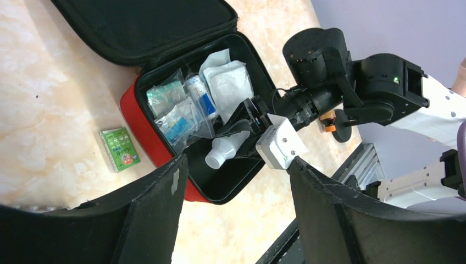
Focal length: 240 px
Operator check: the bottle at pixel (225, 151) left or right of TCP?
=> Left
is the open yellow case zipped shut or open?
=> it's open, but it's red and black, not yellow
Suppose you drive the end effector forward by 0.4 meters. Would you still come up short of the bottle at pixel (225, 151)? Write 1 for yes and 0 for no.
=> 0
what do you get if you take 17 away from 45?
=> 28
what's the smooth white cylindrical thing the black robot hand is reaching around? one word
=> bottle
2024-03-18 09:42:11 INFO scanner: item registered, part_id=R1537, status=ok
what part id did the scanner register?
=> R1537
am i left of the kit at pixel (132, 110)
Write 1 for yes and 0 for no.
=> 0
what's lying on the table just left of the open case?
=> a small green packet
